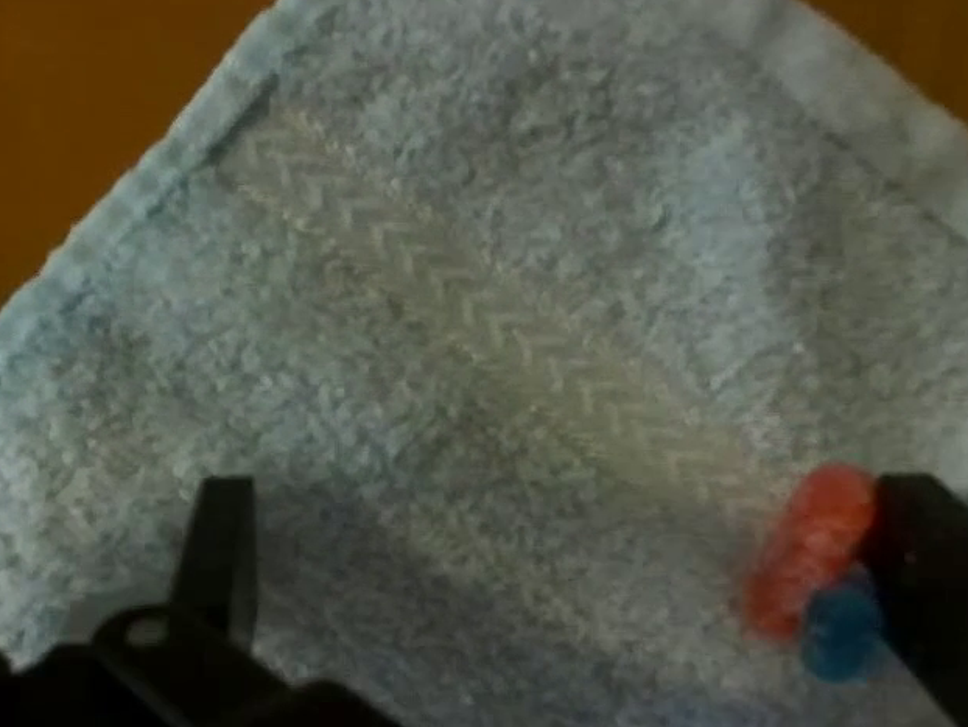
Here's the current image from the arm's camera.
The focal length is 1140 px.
What is the maximum extent of the reddish candy? Use inches. No need to be exact. -> 1 in.
What is the true 3D distance from the reddish candy @ [831, 508] to the cloth @ [554, 254]? Use inches. No need to be exact. -> 2 in.
